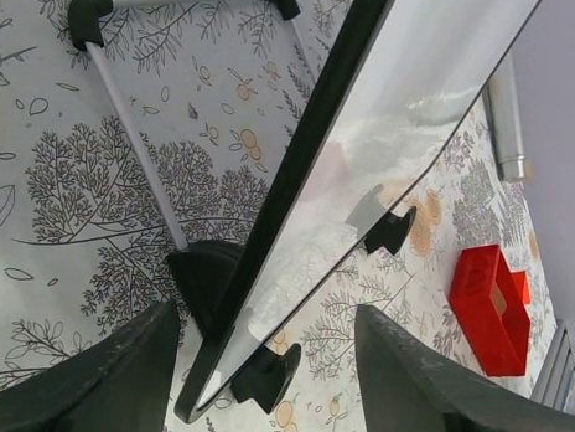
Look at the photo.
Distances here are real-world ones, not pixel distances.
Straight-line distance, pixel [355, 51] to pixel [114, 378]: 0.069 m.
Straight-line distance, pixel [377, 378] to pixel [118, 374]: 0.058 m.
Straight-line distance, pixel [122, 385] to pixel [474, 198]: 0.494 m.
